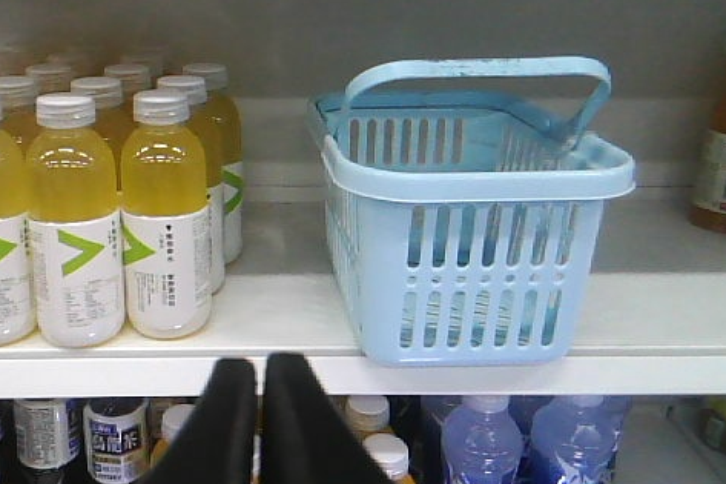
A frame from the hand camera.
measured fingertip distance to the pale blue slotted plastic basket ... 37.4 centimetres
